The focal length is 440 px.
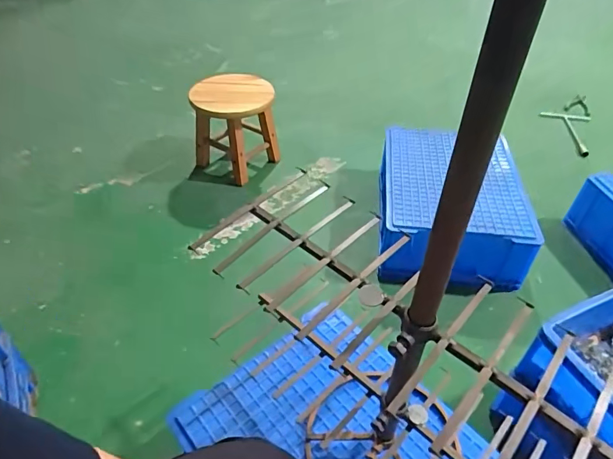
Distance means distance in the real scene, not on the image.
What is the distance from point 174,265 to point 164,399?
369 millimetres

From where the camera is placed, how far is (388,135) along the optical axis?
120.0 cm

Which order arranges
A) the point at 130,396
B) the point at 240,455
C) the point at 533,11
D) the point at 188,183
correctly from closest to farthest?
1. the point at 533,11
2. the point at 240,455
3. the point at 130,396
4. the point at 188,183

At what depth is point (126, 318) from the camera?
101.5 cm

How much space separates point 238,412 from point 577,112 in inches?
60.22

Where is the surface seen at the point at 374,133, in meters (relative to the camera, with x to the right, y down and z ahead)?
(0.287, -0.405, 1.847)

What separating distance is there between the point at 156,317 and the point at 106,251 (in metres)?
0.270

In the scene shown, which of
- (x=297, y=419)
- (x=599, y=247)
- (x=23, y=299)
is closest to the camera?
(x=297, y=419)

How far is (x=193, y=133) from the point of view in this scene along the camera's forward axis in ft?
5.150

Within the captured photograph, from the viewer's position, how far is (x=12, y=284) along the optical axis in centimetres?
103.6

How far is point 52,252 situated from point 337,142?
1140 mm

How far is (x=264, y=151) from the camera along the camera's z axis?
58.01 inches

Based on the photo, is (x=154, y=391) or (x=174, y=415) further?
(x=154, y=391)

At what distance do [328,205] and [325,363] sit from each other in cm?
80.9

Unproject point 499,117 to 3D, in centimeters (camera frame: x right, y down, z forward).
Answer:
(11.7, -6.8, 26.5)

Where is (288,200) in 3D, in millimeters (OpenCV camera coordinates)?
(-53, -87, 1313)

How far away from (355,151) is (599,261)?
3.327 feet

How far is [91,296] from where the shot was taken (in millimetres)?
1058

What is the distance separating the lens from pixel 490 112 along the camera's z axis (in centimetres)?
26.4

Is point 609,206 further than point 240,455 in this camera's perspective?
Yes

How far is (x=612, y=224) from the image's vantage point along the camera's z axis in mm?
1070

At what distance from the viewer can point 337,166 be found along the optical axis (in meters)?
1.482
